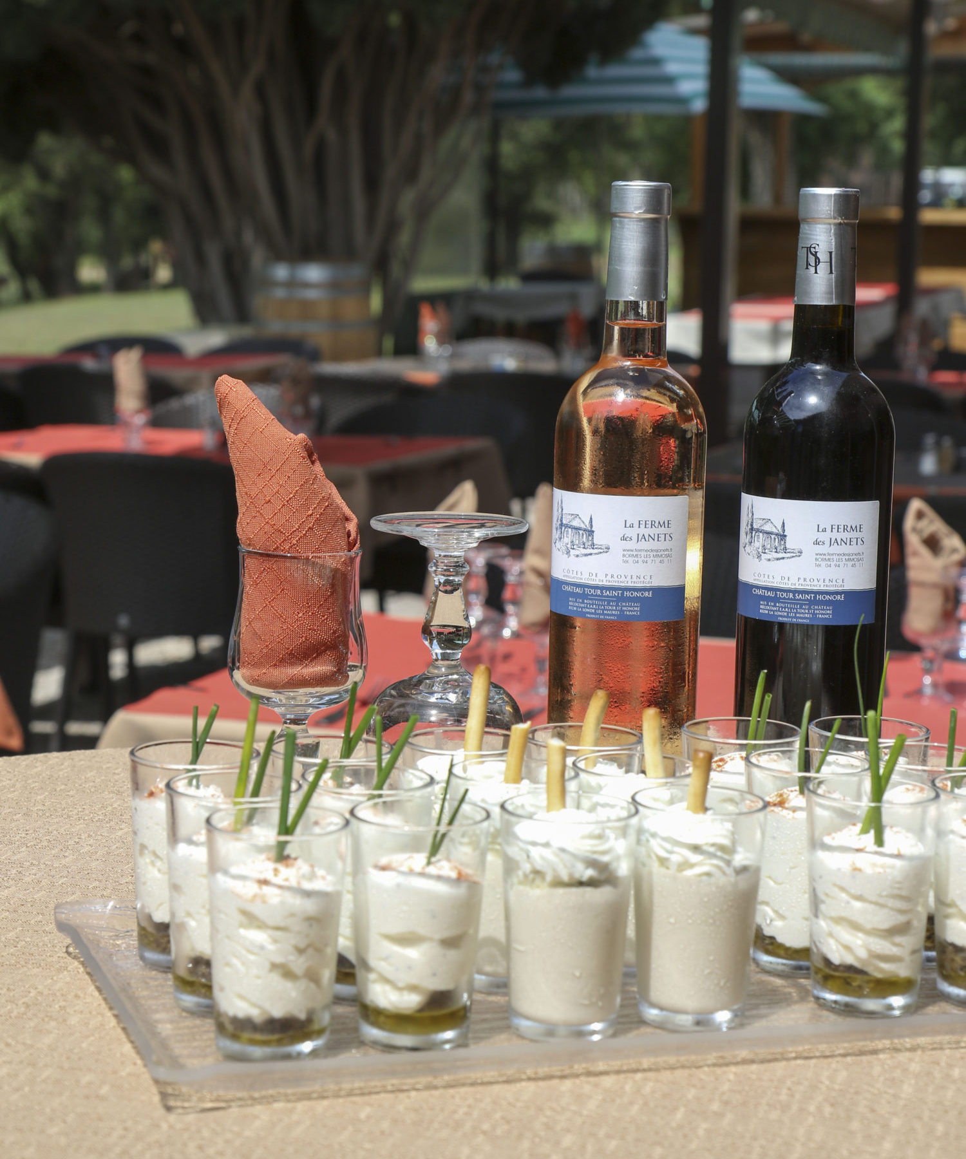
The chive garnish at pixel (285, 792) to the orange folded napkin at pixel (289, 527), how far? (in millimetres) approx 235 millimetres
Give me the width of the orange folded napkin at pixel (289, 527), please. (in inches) I'd estimate 2.4 inches.
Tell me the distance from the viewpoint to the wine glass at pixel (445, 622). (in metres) 1.322 metres.
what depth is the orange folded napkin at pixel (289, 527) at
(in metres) Looks like 1.261 metres.
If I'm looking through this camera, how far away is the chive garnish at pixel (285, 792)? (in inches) Roughly 41.9 inches from the viewpoint.
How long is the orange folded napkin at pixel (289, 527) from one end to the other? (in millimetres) I'd say 175 millimetres.
